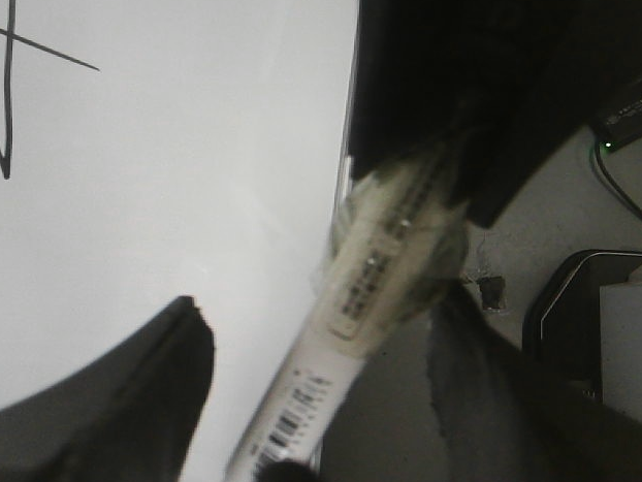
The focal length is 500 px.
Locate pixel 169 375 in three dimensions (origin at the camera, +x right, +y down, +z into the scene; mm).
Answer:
(-26, 23, 90)

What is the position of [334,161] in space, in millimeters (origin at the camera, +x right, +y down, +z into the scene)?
(11, -65, 412)

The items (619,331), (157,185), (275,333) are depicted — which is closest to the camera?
(157,185)

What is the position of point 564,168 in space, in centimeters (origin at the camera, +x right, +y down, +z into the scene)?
(52.3, -15.6, 109.3)

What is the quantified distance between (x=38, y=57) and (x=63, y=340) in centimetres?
14.9

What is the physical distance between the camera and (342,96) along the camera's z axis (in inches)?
16.50

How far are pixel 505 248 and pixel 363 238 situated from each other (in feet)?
3.443

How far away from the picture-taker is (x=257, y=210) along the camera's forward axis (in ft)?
1.175

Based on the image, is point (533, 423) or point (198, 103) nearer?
point (533, 423)

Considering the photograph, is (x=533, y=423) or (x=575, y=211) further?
(x=575, y=211)

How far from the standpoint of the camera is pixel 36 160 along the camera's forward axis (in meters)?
0.262

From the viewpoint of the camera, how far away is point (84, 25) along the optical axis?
0.280 meters

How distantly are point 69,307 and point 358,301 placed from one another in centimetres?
22.5

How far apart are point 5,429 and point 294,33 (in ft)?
1.203

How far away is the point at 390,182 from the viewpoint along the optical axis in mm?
91

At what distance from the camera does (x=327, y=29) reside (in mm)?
407

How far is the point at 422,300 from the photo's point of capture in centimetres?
10.2

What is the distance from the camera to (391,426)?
3.353 ft

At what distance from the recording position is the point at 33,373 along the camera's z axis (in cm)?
25.7

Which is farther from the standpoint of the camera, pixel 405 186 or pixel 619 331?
pixel 619 331

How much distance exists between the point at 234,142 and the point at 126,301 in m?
0.126

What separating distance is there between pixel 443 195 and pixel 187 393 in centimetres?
6.2

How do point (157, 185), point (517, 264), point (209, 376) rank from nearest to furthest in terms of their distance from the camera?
1. point (209, 376)
2. point (157, 185)
3. point (517, 264)
